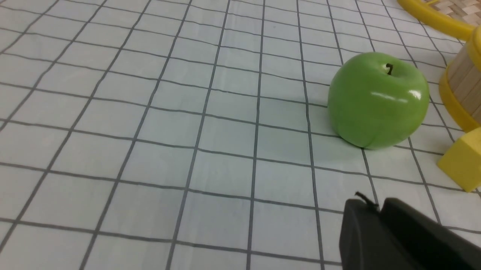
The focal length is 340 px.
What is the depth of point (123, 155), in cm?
25.5
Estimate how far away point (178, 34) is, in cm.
38.8
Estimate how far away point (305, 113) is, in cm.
32.5
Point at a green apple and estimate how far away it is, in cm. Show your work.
Location: (378, 100)
Endpoints: (331, 82), (422, 121)
Span in pixels = sqrt((422 - 331)**2 + (121 - 82)**2) = 99 px
True span ~ 7.8 cm
Depth = focal length * true span / span in pixels = 340 * 7.8 / 99 = 26.8 cm
